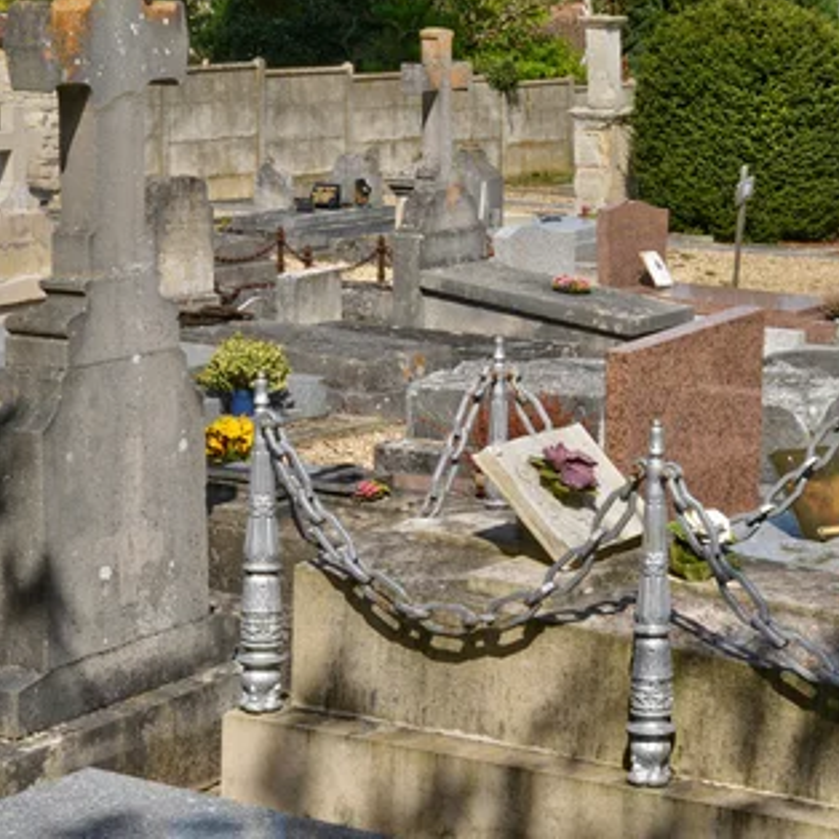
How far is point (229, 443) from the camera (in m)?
11.539
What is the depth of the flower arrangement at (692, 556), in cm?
753.9
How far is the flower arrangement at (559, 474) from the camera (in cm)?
800.8
